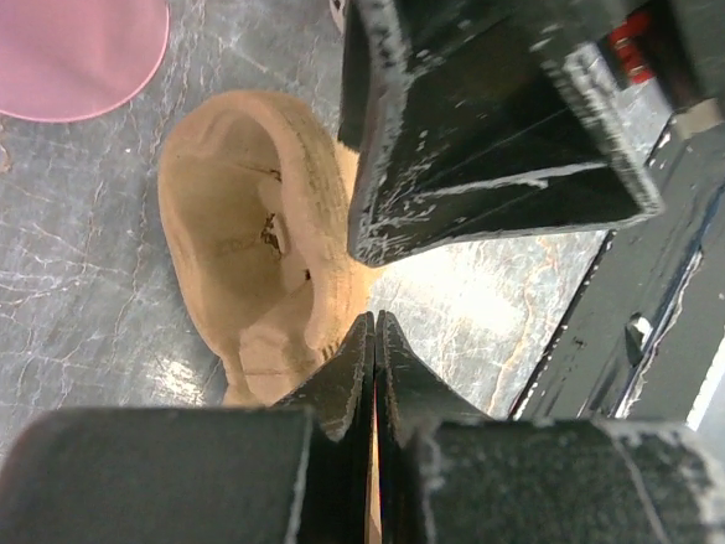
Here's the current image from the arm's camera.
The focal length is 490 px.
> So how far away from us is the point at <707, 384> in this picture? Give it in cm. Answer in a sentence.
The camera sees the point at <707, 384> at a depth of 32.1 cm.
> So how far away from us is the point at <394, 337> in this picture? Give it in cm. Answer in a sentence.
The camera sees the point at <394, 337> at a depth of 12.3 cm.
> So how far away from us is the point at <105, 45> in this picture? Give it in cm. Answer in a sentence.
The camera sees the point at <105, 45> at a depth of 19.1 cm.
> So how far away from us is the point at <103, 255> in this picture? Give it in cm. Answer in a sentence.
The camera sees the point at <103, 255> at a depth of 23.4 cm.
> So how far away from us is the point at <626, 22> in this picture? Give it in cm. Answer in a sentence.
The camera sees the point at <626, 22> at a depth of 8.9 cm.
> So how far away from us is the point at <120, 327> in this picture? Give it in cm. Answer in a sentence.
The camera sees the point at <120, 327> at a depth of 23.5 cm.
